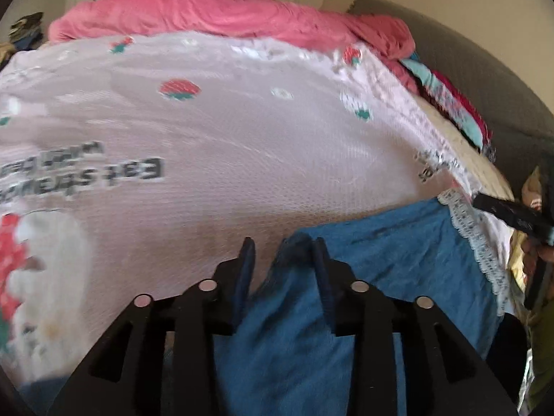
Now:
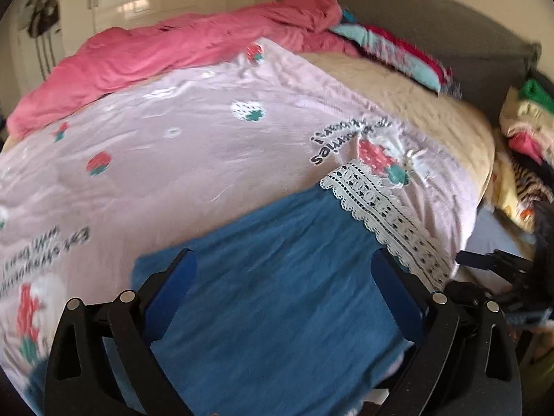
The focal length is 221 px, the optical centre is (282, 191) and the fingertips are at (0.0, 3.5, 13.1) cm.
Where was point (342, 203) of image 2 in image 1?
[452, 221]
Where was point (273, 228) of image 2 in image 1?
[419, 228]
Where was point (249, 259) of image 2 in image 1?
[407, 255]
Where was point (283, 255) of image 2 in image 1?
[433, 257]
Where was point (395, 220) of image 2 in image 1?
[482, 245]
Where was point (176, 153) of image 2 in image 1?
[290, 116]
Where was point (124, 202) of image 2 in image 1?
[227, 144]
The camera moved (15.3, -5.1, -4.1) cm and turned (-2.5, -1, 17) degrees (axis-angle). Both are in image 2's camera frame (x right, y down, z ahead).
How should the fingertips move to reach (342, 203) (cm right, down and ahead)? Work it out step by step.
Match in image 1: (452, 221)
Lens distortion: too large to triangulate
Depth by eye ≈ 25.4 cm
Right of the camera ≈ 7.2 cm
Down from the camera ≈ 1.4 cm
From the fingertips = (right, down, depth) − fingertips = (7.2, 1.4, 25.4) − (0.0, 3.5, 13.1) = (7.2, -2.1, 12.3) cm
Between the fingers? no
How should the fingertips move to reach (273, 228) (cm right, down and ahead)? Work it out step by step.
Match in image 1: (419, 228)
Lens distortion: too large to triangulate
Depth by eye ≈ 22.8 cm
Right of the camera = (x − centre x) × depth ÷ focal length = (273 − 282) × 22.8 ÷ 221 = -0.9 cm
Down from the camera = (y − centre y) × depth ÷ focal length = (228 − 191) × 22.8 ÷ 221 = 3.8 cm
From the fingertips = (right, down, depth) − fingertips = (-0.9, 3.8, 22.8) − (0.0, 3.5, 13.1) = (-0.9, 0.3, 9.7) cm
Between the fingers? no
